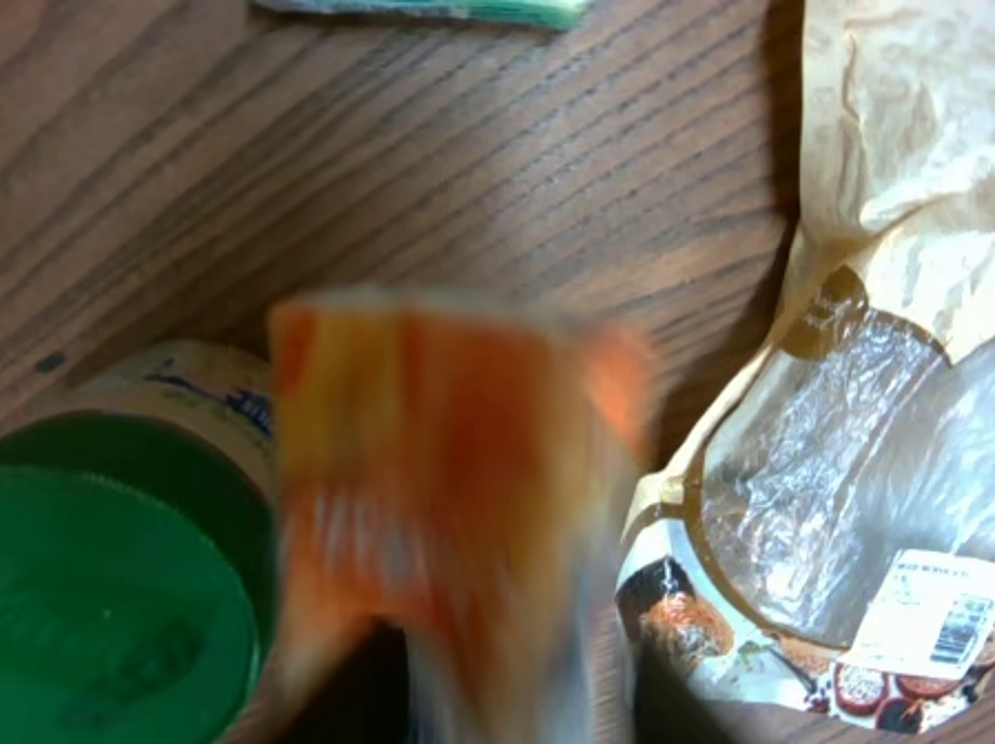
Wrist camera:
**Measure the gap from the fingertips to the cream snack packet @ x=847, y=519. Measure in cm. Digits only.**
13.1

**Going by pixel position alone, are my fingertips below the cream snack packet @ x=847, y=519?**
yes

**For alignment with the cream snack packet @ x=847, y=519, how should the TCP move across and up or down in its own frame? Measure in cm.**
right by 9.0, down by 4.0

